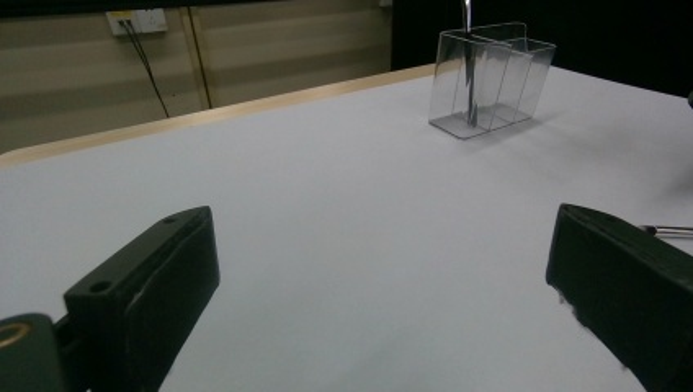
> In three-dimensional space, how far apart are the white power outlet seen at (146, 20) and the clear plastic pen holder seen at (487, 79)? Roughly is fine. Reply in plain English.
About 1.27m, straight-line.
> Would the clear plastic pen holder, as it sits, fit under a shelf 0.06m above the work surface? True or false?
False.
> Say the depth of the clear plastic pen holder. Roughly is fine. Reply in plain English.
Maybe 0.35m.
